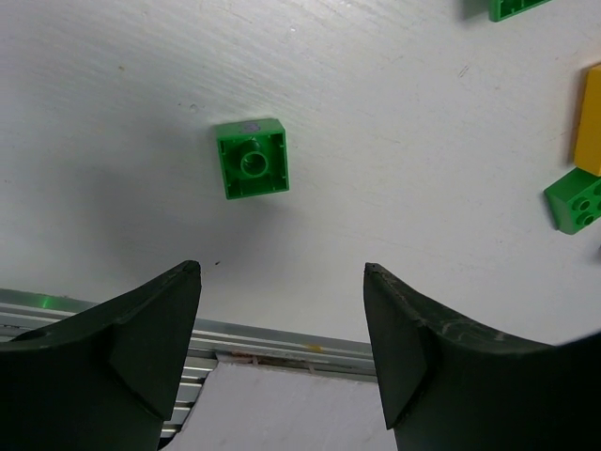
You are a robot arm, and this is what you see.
In the camera's image, would moving the orange-yellow brick near column 587, row 154 straight to the left head it toward the green brick near column 251, row 146?
A) yes
B) no
Answer: A
A speaker who always confuses left and right asks for 'the right one' of the orange-yellow brick near column 587, row 154 and the green brick near column 251, row 146 in this picture. Which do they actually want, the green brick near column 251, row 146 or the orange-yellow brick near column 587, row 154?
A) the green brick
B) the orange-yellow brick
Answer: A
